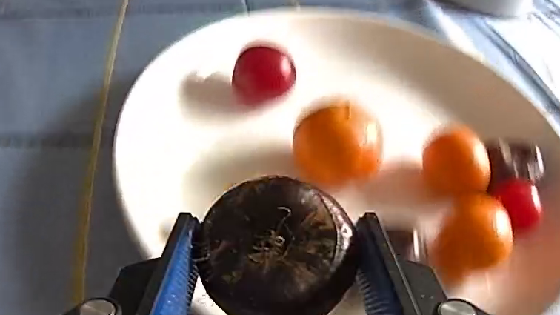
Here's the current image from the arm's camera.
Tell me how far it is between the orange at pixel [338, 138] and the white plate at pixel [185, 142].
8.6 centimeters.
Please tell me the depth of the orange at pixel [338, 138] as seen from the camera.
21.7 centimeters.
How much jaw opening does the orange at pixel [338, 138] require?
4.5 centimeters.
